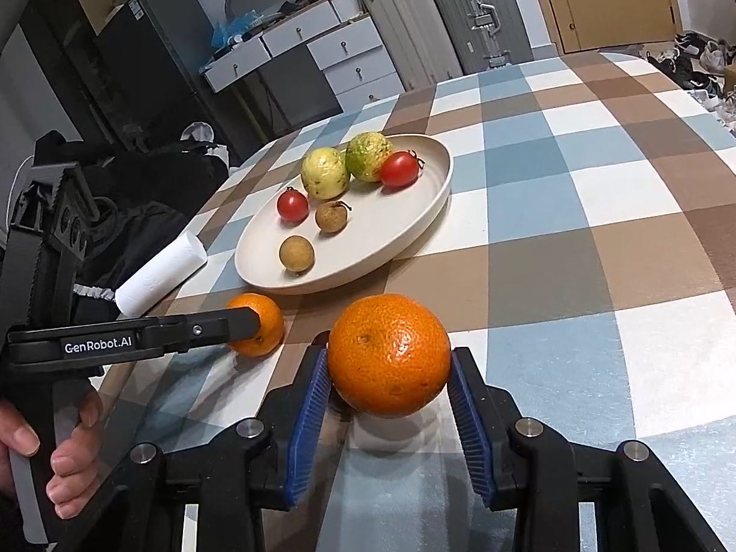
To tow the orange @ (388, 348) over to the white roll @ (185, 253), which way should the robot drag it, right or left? left
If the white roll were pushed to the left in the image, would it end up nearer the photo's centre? no
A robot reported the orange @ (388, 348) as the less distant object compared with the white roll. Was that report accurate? yes
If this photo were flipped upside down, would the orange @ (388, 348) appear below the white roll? no
